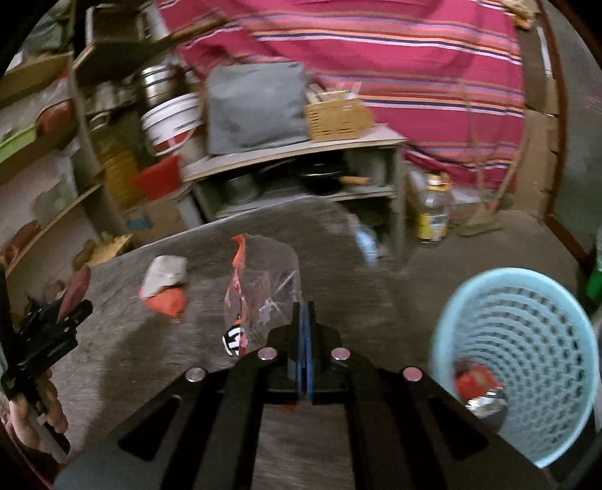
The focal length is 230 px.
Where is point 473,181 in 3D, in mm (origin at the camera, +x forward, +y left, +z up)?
(1014, -973, 374)

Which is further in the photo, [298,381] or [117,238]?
[117,238]

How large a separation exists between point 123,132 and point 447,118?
1590 mm

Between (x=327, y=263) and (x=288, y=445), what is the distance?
22.4 cm

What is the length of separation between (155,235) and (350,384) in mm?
946

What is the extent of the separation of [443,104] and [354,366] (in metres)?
1.257

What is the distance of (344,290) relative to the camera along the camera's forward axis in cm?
26.4

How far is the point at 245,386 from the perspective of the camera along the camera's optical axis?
0.061 metres

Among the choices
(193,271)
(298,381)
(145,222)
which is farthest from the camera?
(145,222)

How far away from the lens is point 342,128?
25.88 inches

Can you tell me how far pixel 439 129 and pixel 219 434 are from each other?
1.284 m

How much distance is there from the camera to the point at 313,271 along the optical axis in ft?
0.983

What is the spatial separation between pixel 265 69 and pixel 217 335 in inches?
31.70

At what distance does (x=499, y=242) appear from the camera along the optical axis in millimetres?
888

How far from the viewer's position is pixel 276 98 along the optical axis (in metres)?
0.661

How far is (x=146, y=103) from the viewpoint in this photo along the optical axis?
0.728m

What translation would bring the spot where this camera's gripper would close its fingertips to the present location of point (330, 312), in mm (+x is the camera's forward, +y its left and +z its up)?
(114, -30, -33)

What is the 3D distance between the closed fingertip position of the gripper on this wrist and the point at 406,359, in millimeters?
127

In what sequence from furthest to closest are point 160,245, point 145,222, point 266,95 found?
point 145,222
point 266,95
point 160,245

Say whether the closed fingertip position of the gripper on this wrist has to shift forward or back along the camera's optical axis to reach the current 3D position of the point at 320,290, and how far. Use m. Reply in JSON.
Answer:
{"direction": "forward", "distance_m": 0.143}

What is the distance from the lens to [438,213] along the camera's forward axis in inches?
36.01

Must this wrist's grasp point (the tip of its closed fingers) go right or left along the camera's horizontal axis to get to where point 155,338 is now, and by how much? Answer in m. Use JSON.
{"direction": "left", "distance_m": 0.204}

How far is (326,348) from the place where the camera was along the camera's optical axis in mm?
86

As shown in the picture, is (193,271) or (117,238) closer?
(193,271)

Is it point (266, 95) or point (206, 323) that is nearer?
point (206, 323)

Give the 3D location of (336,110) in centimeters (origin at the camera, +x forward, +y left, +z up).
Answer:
(62.9, -10.7, 42.9)

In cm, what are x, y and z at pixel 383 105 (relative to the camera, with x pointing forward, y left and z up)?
(87.5, -37.4, 65.3)
